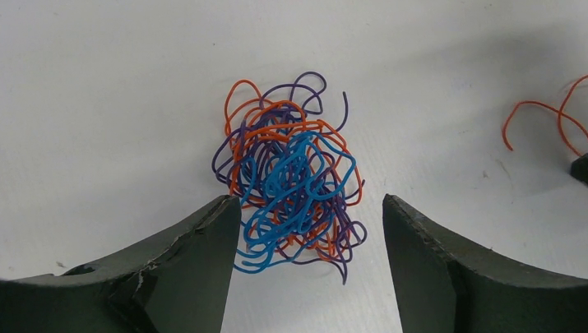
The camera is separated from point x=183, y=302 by 9.0 cm.
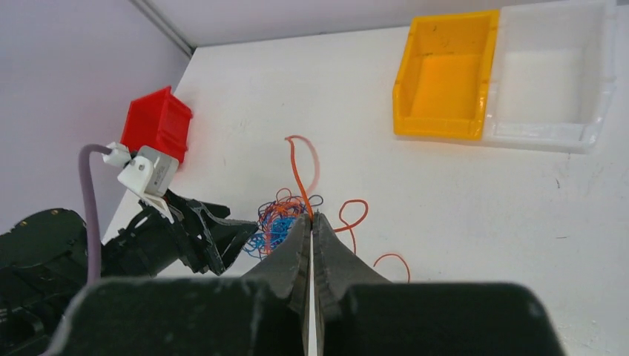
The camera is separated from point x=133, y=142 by 69.3 cm.
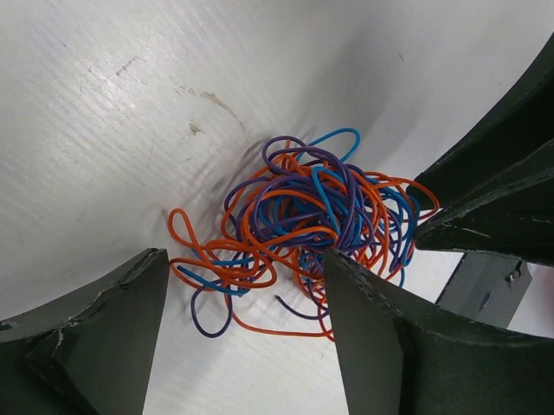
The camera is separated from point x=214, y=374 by 18.9 cm.
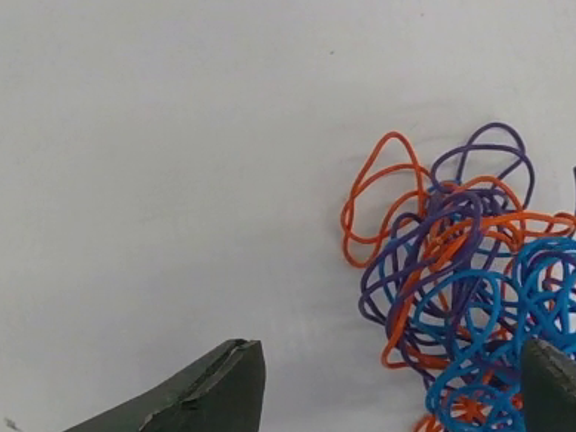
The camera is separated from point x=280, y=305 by 24.7 cm.
